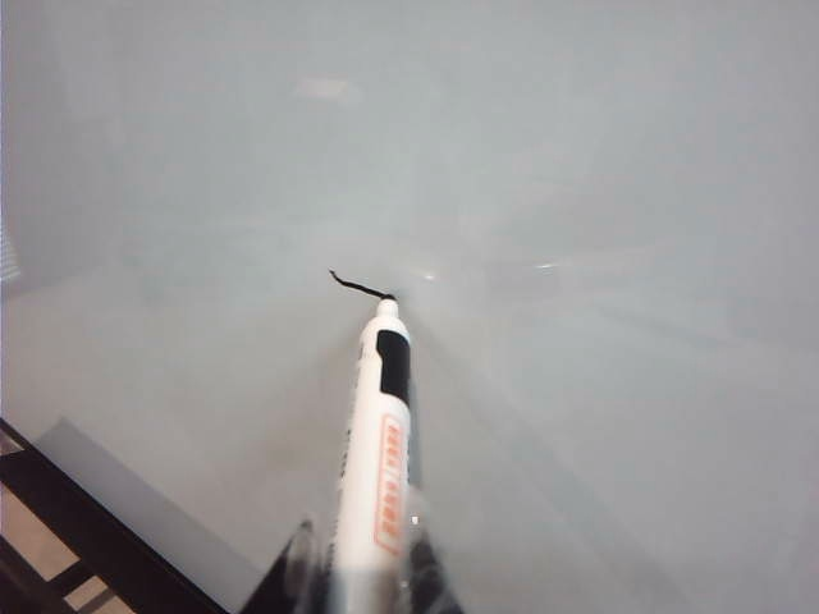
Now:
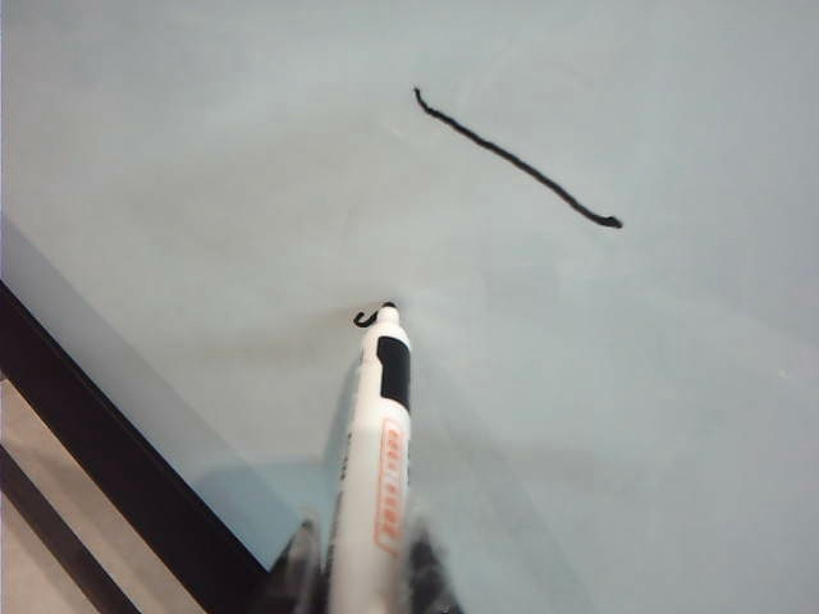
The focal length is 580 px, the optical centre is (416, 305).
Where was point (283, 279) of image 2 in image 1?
[288, 435]
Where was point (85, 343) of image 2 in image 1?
[163, 533]
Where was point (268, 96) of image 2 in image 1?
[238, 297]
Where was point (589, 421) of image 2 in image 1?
[539, 496]
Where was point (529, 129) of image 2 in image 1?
[408, 277]
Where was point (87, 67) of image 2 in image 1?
[116, 307]
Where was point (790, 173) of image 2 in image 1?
[578, 264]
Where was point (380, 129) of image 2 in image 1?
[316, 302]
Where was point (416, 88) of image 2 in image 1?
[329, 267]
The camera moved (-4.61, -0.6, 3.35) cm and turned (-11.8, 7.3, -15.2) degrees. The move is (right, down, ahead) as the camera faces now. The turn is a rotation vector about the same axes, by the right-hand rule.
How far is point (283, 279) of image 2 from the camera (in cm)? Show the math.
Match in image 1: (288, 435)
Lens distortion: small
With the camera's turn undone = (288, 435) rotated by (11.8, -7.3, 15.2) degrees = (197, 269)
Parallax in x = 197 - 283 = -86 px
Pixels from centre = 197 - 416 = -219 px
Depth = (focal length · move right - pixels from centre · move ahead) / parallax = (580 · (-4.61) - (-219) · 3.35) / (-86) = (-2673.8 - (-733.65)) / (-86) = -1940.15 / (-86) = 22.6 cm
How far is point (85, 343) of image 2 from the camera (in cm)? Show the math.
Match in image 1: (163, 533)
Lens distortion: small
With the camera's turn undone = (163, 533) rotated by (11.8, -7.3, 15.2) degrees = (47, 332)
Parallax in x = 47 - 85 = -38 px
Pixels from centre = 47 - 416 = -369 px
Depth = (focal length · move right - pixels from centre · move ahead) / parallax = (580 · (-4.61) - (-369) · 3.35) / (-38) = (-2673.8 - (-1236.15)) / (-38) = -1437.65 / (-38) = 37.8 cm
